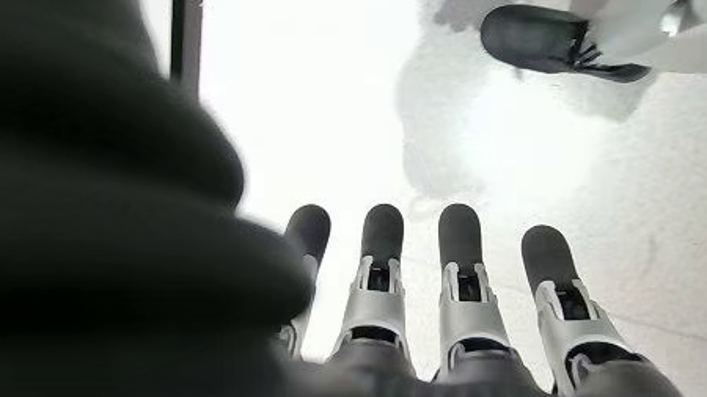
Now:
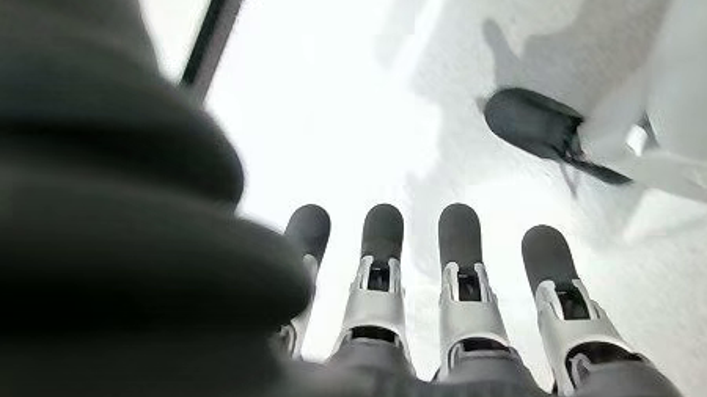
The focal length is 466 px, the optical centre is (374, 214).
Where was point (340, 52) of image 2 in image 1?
[308, 27]
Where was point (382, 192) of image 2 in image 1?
[392, 156]
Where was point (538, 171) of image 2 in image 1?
[538, 86]
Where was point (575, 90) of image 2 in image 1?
out of view
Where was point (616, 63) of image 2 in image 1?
out of view
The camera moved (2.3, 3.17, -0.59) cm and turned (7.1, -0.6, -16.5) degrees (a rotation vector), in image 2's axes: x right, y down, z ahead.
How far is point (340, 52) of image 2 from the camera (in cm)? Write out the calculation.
Same point in image 1: (308, 27)
Lens distortion: small
With the camera's turn undone = (308, 27) rotated by (-7.1, 0.6, 16.5) degrees = (361, 81)
Parallax in y = 81 - 52 = 29 px
Pixels from centre = 81 - 214 = -133 px
Depth = (focal length * move down - pixels from centre * move ahead) / parallax = (466 * 3.17 - (-133) * (-0.59)) / 29 = (1477.22 - 78.47) / 29 = 1398.75 / 29 = 48.2 cm
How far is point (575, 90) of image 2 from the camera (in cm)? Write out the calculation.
Same point in image 1: out of view, so can't triangulate
Estimated depth ≈ 45.8 cm
